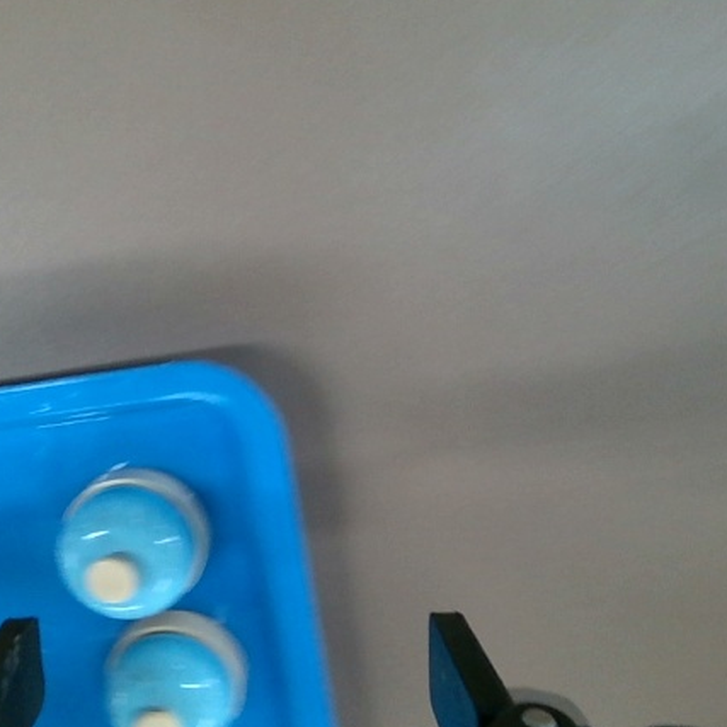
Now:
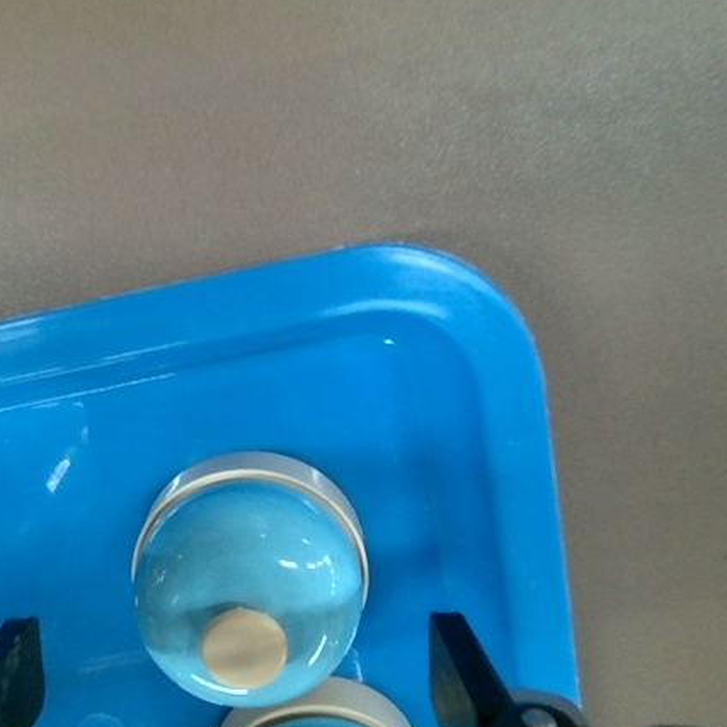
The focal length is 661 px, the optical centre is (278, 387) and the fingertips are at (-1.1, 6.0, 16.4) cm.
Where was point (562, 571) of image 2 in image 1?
[300, 550]
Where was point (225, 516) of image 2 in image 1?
[111, 506]
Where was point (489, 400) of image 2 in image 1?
[253, 452]
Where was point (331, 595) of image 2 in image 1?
[169, 553]
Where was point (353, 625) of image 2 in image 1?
[186, 573]
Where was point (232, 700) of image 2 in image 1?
[109, 613]
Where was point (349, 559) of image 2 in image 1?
[185, 533]
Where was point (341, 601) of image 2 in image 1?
[176, 558]
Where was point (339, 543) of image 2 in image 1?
[179, 524]
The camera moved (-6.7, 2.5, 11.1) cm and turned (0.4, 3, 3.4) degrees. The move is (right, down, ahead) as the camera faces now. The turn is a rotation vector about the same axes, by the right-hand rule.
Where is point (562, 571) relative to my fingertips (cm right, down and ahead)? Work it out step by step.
Same point in image 1: (300, 550)
Lens distortion: small
Without the rotation = (300, 550) rotated by (-0.4, -3, -3.4) degrees = (275, 554)
Shift in x = 275 − 562 = -287 px
Pixels from centre = 275 − 278 = -3 px
Depth = (focal length × move right − pixels from centre × move ahead) / shift = (661 × (-6.7) − (-3) × 11.1) / (-287) = (-4428.7 − (-33.3)) / (-287) = -4395.4 / (-287) = 15.3 cm
Right of the camera = (x − centre x) × depth / focal length = (562 − 278) × 15.3 / 661 = 6.6 cm
Down from the camera = (y − centre y) × depth / focal length = (571 − 387) × 15.3 / 661 = 4.3 cm
Offset = (right, down, depth) − fingertips = (6.6, 4.3, 15.3) − (-1.1, 6.0, 16.4) = (7.7, -1.7, -1.1) cm
Between the fingers? no
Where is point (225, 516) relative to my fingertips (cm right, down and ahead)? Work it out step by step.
Same point in image 1: (111, 506)
Lens distortion: small
Without the rotation = (111, 506) rotated by (-0.4, -3, -3.4) degrees = (81, 523)
Shift in x = 81 − 225 = -144 px
Pixels from centre = 81 − 278 = -197 px
Depth = (focal length × move right − pixels from centre × move ahead) / shift = (661 × (-6.7) − (-197) × 11.1) / (-144) = (-4428.7 − (-2186.7)) / (-144) = -2242 / (-144) = 15.6 cm
Right of the camera = (x − centre x) × depth / focal length = (225 − 278) × 15.6 / 661 = -1.3 cm
Down from the camera = (y − centre y) × depth / focal length = (516 − 387) × 15.6 / 661 = 3.0 cm
Offset = (right, down, depth) − fingertips = (-1.3, 3.0, 15.6) − (-1.1, 6.0, 16.4) = (-0.2, -3.0, -0.8) cm
Between the fingers? no
